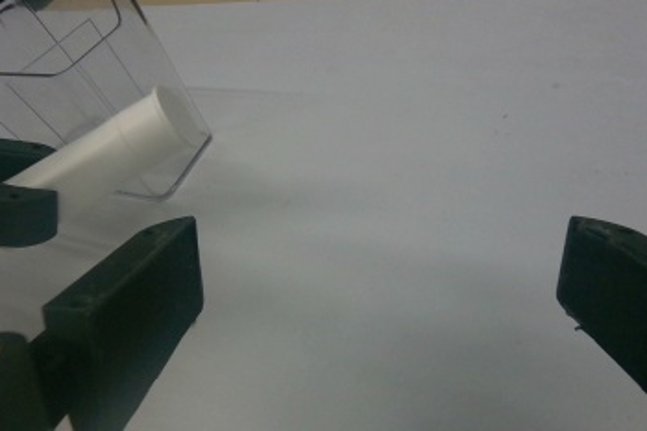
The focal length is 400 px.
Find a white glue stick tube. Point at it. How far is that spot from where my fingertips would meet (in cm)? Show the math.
Where the fingertips would meet: pixel (373, 231), depth: about 11.2 cm
White glue stick tube: pixel (152, 130), depth: about 14.3 cm
Forward = object depth - fingertip depth = 14.3 - 11.2 = 3.1 cm
Right of the fingertips: about -7.6 cm
Down from the fingertips: about -3.4 cm
Distance = sqrt(forward^2 + right^2 + down^2) = sqrt(3.1^2 + (-7.6)^2 + (-3.4)^2) = 8.9 cm
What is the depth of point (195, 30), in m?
0.377
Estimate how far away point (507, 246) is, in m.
0.175
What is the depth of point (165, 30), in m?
0.391
